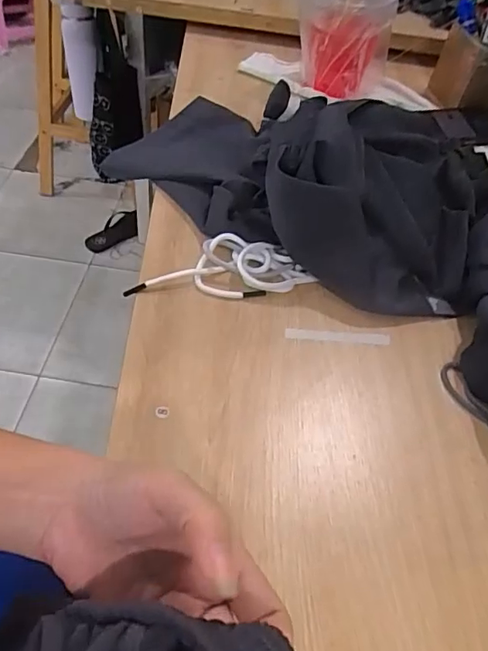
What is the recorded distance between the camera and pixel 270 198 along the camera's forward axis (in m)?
0.510

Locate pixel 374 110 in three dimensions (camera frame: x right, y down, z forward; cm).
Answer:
(14.5, -23.9, 58.3)

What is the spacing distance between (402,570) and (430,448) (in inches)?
4.04

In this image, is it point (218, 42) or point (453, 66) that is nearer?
point (453, 66)

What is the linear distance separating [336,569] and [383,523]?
0.050 m

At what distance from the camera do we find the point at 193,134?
0.681 metres

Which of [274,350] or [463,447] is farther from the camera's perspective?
[274,350]

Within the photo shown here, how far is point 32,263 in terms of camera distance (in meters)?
1.549

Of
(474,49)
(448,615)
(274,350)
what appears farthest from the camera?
(474,49)

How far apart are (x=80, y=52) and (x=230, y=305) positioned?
945 millimetres

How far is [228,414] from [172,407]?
46 mm

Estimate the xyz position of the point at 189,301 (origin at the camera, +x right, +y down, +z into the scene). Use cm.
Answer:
(-5.2, -2.4, 50.8)

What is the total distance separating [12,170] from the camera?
1852 millimetres

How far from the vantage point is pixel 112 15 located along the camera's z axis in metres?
1.143

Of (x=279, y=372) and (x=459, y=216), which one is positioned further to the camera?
(x=459, y=216)

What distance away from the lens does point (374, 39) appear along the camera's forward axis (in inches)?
28.33

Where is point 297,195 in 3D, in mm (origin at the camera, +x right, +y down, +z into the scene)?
(49, -121, 488)

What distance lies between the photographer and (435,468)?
16.65 inches

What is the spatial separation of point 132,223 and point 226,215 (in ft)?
3.953

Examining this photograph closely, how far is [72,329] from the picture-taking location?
1407 millimetres

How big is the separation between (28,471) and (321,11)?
69.0 cm

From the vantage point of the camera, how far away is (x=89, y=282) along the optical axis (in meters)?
1.506

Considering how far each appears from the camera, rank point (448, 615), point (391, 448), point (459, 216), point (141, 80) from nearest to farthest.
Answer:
point (448, 615) < point (391, 448) < point (459, 216) < point (141, 80)
